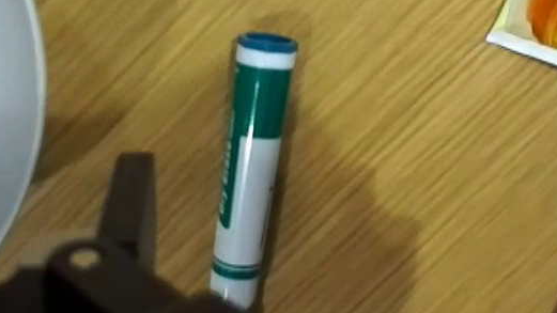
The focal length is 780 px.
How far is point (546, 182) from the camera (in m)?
0.290
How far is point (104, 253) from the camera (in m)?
0.117
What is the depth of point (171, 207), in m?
0.272
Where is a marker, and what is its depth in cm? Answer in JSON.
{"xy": [265, 52], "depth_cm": 24.5}
